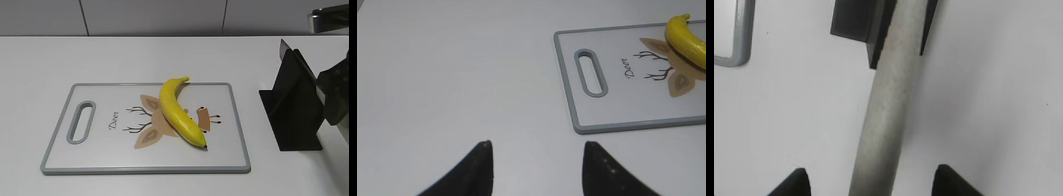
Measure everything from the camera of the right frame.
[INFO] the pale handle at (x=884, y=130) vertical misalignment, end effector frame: Up by 2.7cm
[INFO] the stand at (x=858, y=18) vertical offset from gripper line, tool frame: Up by 6.0cm
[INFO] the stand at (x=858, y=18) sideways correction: Left by 0.9cm
